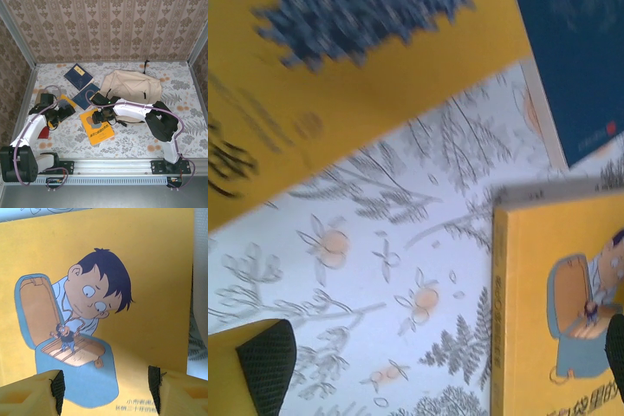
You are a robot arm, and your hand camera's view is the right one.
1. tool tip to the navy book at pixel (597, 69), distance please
approx 16 cm
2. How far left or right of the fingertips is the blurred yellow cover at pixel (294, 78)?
For the blurred yellow cover at pixel (294, 78): 5 cm left.
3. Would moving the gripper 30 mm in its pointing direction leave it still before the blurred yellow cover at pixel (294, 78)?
yes
